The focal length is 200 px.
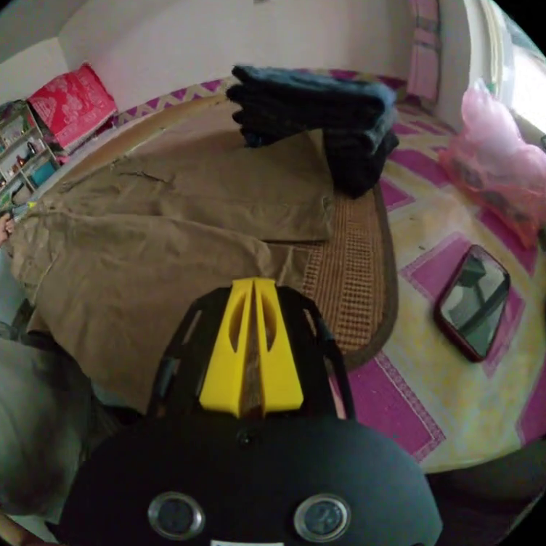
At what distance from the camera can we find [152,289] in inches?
11.79

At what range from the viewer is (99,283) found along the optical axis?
0.315 metres

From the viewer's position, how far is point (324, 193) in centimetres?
38.7

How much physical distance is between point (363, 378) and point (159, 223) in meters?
0.455

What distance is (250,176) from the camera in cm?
44.8

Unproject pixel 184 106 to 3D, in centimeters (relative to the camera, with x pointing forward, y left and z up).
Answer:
(142.9, 77.5, 154.6)

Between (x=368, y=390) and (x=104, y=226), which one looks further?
(x=104, y=226)

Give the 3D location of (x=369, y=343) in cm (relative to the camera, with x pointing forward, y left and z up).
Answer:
(23.1, -12.0, -8.5)

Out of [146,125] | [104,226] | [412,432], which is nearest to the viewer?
[412,432]

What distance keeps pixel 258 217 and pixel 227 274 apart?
0.423 feet

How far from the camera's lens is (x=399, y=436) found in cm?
16.5

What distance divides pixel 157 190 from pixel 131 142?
3.009 feet

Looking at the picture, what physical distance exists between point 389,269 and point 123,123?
3403 millimetres

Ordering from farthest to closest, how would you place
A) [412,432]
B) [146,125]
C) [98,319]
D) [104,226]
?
1. [146,125]
2. [104,226]
3. [98,319]
4. [412,432]

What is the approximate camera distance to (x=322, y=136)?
1.204ft

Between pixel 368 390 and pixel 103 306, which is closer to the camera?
pixel 368 390

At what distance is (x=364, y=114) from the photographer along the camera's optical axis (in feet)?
0.980

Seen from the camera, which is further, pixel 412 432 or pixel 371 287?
pixel 371 287

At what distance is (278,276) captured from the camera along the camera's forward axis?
29.0cm

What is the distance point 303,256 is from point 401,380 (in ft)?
0.711

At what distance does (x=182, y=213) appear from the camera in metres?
0.404

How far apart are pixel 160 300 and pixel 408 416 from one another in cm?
37.5

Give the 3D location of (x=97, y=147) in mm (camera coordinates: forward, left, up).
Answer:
(1277, 1605, 1203)
